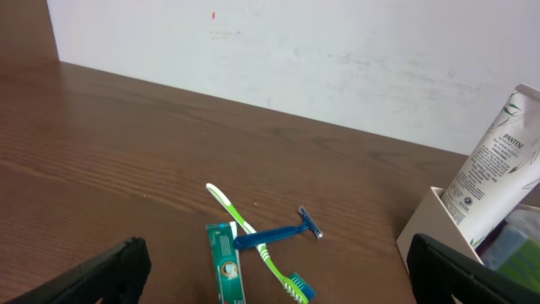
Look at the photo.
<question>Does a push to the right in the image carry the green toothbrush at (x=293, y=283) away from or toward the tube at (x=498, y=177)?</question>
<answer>toward</answer>
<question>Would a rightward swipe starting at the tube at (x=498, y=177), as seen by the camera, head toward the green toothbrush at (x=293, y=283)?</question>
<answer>no</answer>
